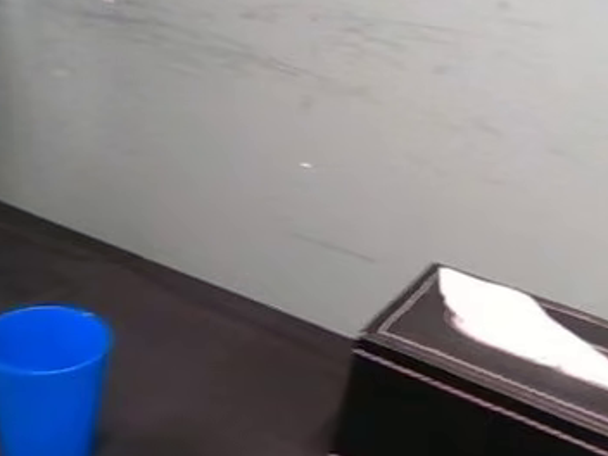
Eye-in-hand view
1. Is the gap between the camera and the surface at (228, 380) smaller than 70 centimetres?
Yes
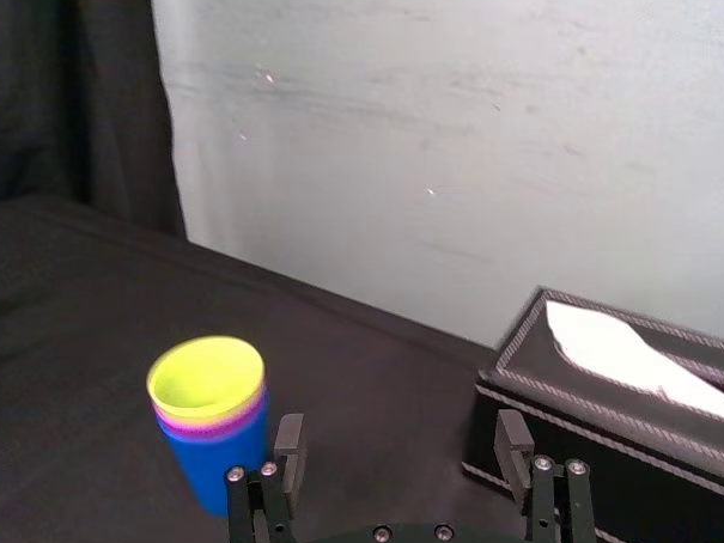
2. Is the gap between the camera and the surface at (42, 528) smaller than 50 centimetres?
Yes
